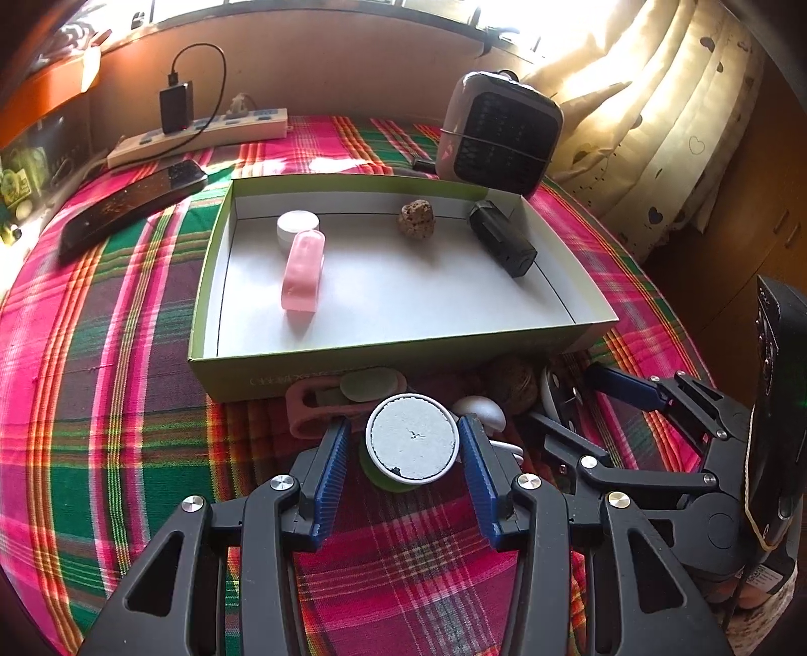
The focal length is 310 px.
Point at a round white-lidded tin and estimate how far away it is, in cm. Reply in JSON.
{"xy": [411, 437], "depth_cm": 10.4}
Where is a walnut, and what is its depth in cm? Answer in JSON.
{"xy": [416, 217], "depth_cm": 19.7}
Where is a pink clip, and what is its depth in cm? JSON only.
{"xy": [323, 404], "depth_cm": 11.4}
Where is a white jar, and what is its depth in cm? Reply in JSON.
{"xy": [298, 227], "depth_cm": 16.9}
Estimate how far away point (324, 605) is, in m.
0.086
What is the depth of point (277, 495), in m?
0.071
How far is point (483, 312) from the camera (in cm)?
19.2
